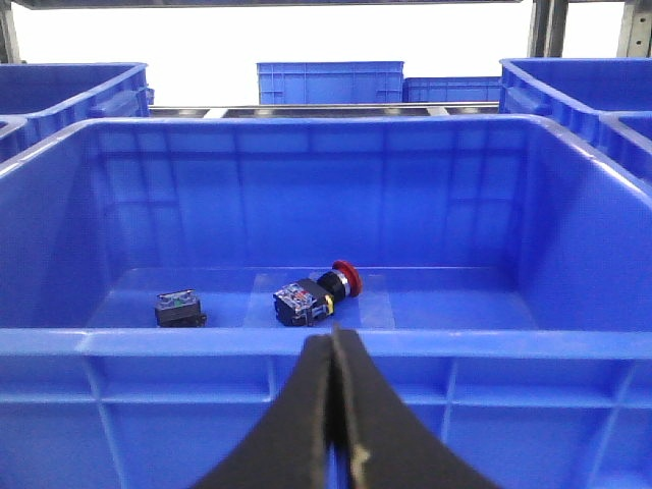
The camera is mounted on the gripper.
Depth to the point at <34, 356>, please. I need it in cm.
18.5 centimetres
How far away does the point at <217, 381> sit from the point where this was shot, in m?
0.197 metres
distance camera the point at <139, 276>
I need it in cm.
52.0 centimetres
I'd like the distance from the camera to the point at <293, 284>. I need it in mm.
459 millimetres
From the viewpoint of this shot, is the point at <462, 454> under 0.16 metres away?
No
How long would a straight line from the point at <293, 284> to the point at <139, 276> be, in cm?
17.4 centimetres
